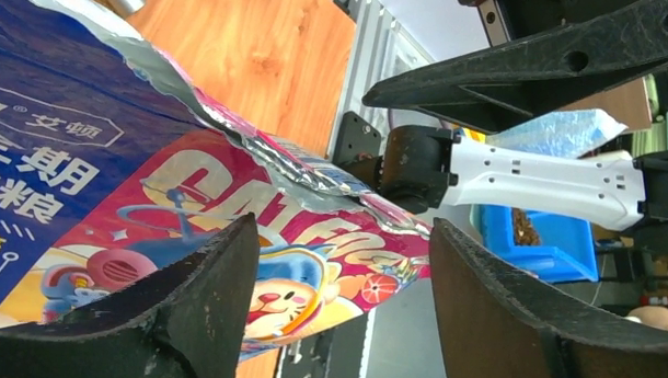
From the spot at pixel (22, 68), how far is the spot at pixel (354, 242)?
A: 13.5 centimeters B: 9.0 centimeters C: 6.0 centimeters
A
distance from camera to the spot at pixel (281, 244)?
A: 19.1 centimeters B: 4.6 centimeters C: 9.4 centimeters D: 2.3 centimeters
A
What's the z-distance of the spot at pixel (146, 95) from the camera?
A: 11.7 centimeters B: 6.7 centimeters
A
